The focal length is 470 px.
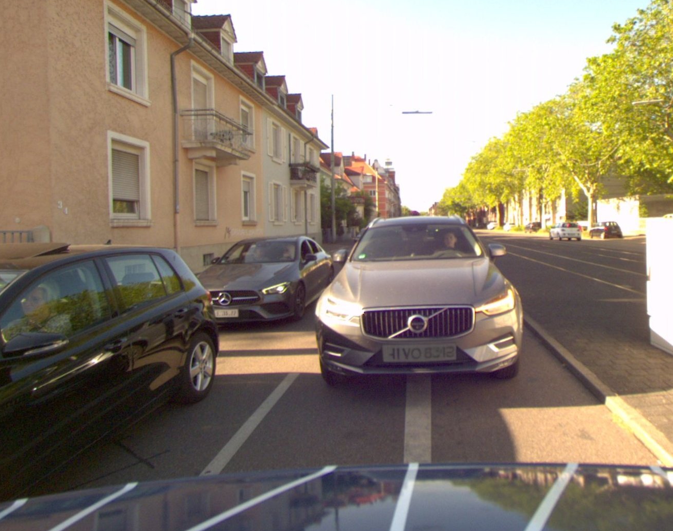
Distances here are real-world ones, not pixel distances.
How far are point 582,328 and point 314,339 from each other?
430 cm

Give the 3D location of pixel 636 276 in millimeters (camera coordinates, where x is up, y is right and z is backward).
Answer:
(-321, 7959, -11302)

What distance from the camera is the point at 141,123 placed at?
13140mm

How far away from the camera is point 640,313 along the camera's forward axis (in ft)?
22.6

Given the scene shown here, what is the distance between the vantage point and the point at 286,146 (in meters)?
26.1

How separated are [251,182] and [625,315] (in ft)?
57.1

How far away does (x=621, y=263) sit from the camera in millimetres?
14352

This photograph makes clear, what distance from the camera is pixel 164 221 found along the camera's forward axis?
1444 centimetres

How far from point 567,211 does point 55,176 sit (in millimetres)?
66008

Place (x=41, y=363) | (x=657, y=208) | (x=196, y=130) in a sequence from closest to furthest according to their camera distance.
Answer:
(x=41, y=363)
(x=196, y=130)
(x=657, y=208)

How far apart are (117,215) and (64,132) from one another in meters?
2.75

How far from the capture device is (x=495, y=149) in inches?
2734

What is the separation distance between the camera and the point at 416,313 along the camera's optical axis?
3870 millimetres

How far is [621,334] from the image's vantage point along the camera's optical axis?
574 cm

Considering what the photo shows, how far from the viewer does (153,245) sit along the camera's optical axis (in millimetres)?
13880

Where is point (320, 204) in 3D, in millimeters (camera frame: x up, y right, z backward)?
(4497, -828, -35132)

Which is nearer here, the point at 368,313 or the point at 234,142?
the point at 368,313

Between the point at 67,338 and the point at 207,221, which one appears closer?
the point at 67,338

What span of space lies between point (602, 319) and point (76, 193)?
35.1 feet

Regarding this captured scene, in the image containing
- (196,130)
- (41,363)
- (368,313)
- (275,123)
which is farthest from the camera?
(275,123)

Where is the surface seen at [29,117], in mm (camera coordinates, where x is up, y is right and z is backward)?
(2926, -5837, -10145)

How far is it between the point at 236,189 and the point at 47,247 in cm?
964

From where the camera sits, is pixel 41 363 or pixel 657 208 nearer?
pixel 41 363
